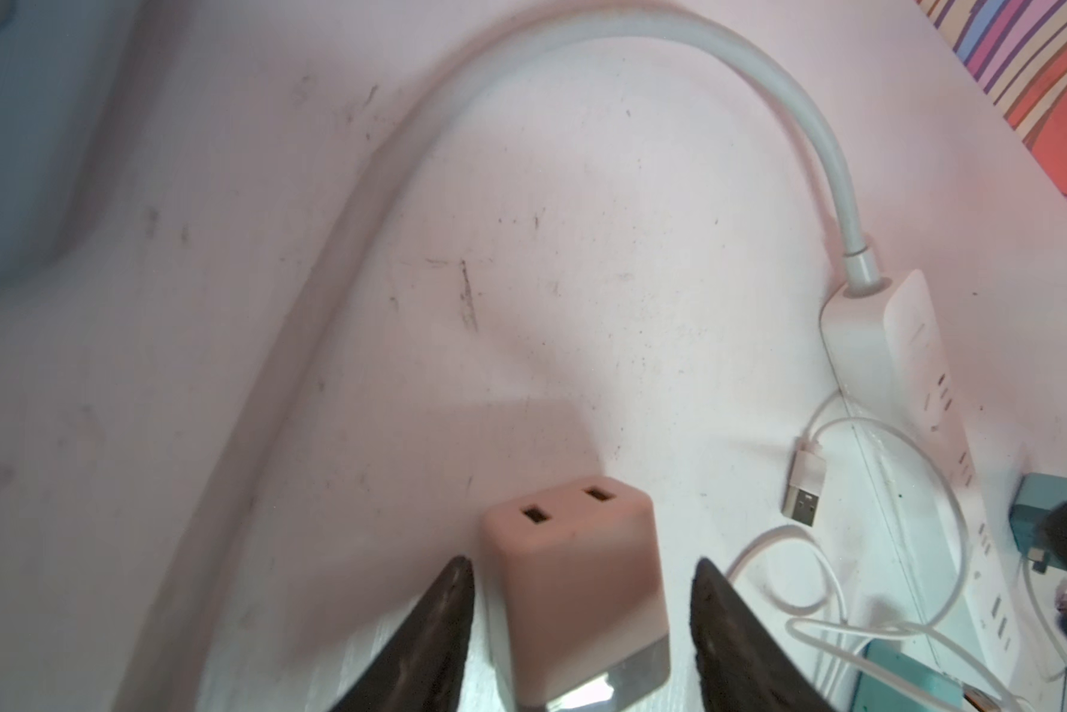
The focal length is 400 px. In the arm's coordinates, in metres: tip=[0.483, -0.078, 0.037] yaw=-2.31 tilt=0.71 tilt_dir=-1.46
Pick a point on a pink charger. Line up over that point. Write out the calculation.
Pink charger: pixel (573, 597)
Spot straight below the gripper: (577, 580)
Offset right in the picture ≈ -0.003 m
Offset up in the picture ≈ -0.001 m
Picture right, in the arm's axes = (cos(yaw), sin(yaw)) = (cos(-2.31), sin(-2.31)) = (-0.674, -0.739)
Picture up, in the arm's axes = (-sin(yaw), cos(yaw)) = (0.739, -0.674)
Move = offset right × picture right + offset up × picture up = -0.003 × (-0.674, -0.739) + (-0.001) × (0.739, -0.674) = (0.001, 0.003) m
Goal = tip + move = (0.483, -0.078) + (0.001, 0.003) = (0.484, -0.075) m
Distance to move = √(0.001² + 0.003²) = 0.003 m
Lined up before the move (within 0.02 m)? 0.003 < 0.02, so yes
